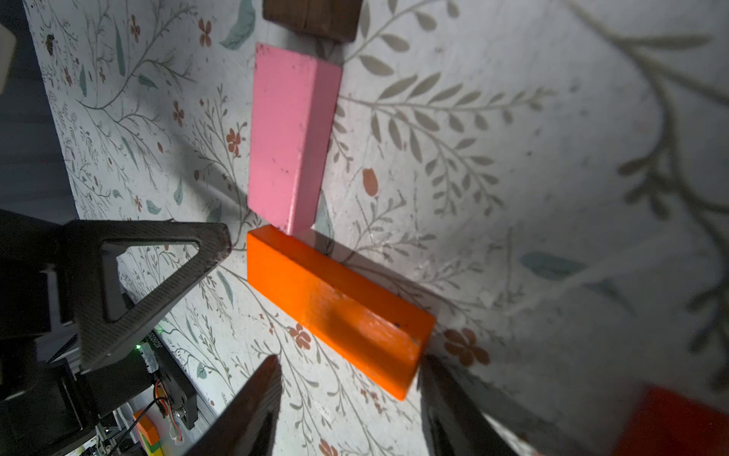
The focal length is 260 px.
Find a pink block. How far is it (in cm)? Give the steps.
Pixel: (290, 134)
Opposite edges: (269, 222), (300, 54)
Size in the image = √((300 - 269)² + (222 - 54)²) = 171 px
True size ≈ 5.9 cm
Depth = focal length · true size / size in the image = 260 · 5.9 / 171 = 9.0 cm
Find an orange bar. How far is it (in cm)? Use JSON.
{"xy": [335, 307], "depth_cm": 9.5}
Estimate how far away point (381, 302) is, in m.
0.092
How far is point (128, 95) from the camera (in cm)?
19.5
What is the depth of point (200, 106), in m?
0.143
